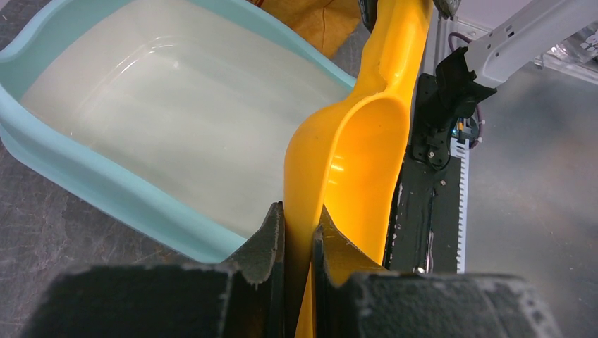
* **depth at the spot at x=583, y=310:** 50.6 cm
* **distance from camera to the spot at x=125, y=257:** 40.8 cm
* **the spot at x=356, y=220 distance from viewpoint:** 15.6 cm
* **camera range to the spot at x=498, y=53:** 40.7 cm
